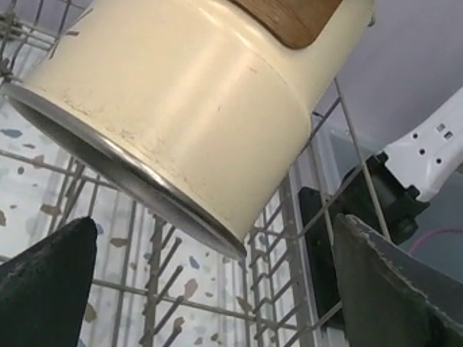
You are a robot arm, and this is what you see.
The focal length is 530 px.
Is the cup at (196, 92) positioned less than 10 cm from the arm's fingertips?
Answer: yes
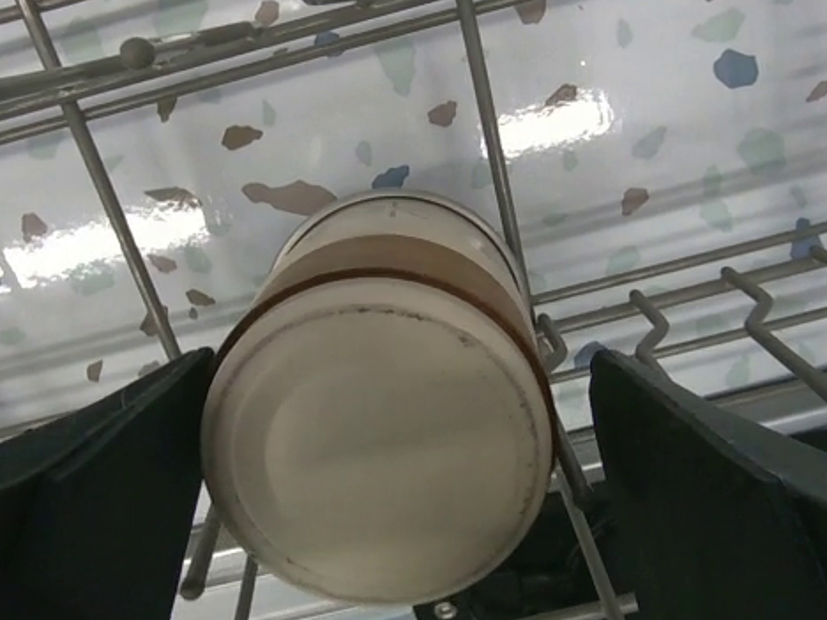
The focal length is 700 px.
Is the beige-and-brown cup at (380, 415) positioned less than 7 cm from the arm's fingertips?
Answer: yes
